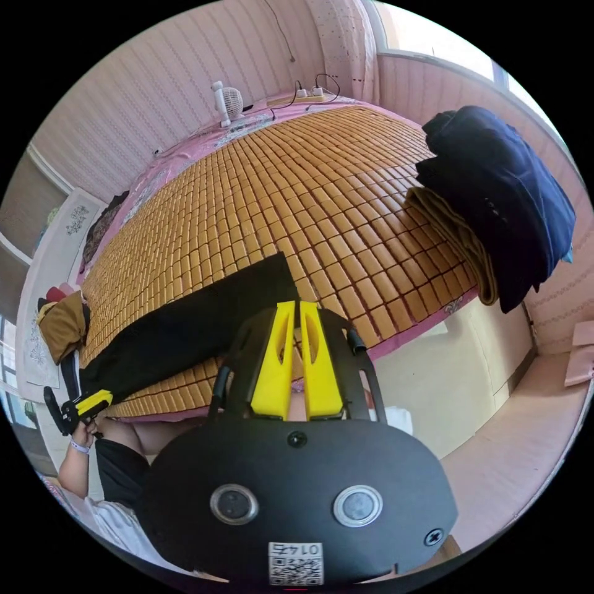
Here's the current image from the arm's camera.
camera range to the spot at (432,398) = 59 cm
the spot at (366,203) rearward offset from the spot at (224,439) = 22 cm
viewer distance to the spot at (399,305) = 21 cm
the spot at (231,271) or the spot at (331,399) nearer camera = the spot at (331,399)
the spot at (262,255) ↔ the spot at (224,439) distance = 27 cm
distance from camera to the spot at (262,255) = 28 cm
